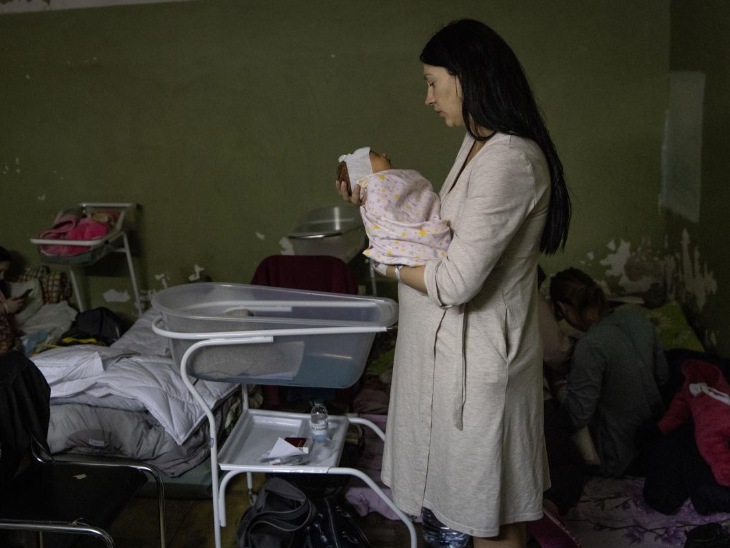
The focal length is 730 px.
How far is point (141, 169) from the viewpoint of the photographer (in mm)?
4529

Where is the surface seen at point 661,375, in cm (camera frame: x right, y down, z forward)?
(124, 42, 308)

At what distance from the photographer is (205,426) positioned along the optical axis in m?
2.97

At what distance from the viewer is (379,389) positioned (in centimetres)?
367

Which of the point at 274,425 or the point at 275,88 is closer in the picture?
the point at 274,425

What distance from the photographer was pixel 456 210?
5.25 ft

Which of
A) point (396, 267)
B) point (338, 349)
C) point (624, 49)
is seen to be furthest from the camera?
point (624, 49)

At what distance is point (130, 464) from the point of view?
7.10 ft

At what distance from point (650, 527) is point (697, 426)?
40 centimetres

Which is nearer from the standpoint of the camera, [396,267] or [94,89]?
[396,267]

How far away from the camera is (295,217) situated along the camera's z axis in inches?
175

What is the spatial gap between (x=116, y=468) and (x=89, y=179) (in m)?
2.87

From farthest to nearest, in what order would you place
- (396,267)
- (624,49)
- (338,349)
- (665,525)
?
(624,49) → (665,525) → (338,349) → (396,267)

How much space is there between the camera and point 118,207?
4510mm

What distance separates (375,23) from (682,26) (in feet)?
5.32

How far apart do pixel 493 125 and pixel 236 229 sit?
10.5ft

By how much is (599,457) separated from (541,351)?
4.91ft

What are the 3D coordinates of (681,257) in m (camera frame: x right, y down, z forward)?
(1.66, -0.09, 3.89)

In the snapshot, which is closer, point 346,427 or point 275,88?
point 346,427

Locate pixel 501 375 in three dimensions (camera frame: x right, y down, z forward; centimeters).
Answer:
(29, 22, 157)

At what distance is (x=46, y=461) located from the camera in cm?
215

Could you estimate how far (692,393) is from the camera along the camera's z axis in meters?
2.75

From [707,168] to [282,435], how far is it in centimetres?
238
